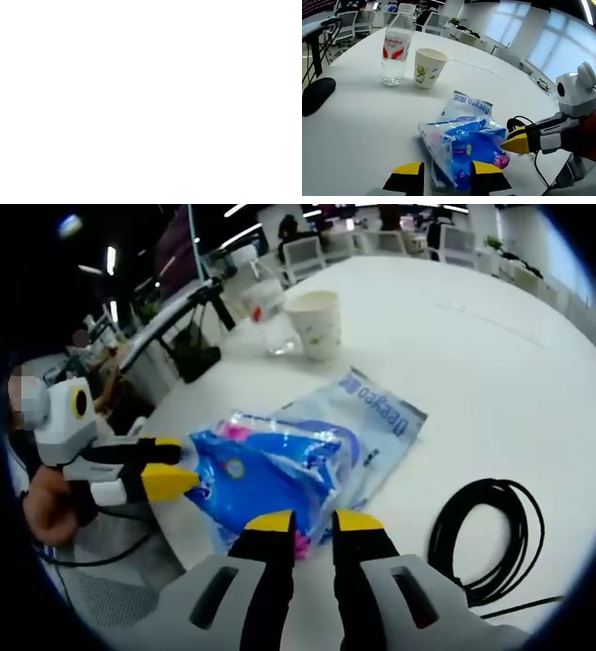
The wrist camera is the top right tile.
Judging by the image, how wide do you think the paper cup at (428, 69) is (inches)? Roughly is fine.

Around 2 inches

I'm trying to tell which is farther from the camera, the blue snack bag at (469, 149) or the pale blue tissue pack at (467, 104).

The pale blue tissue pack

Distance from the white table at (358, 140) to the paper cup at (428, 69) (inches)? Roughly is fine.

Around 7 inches

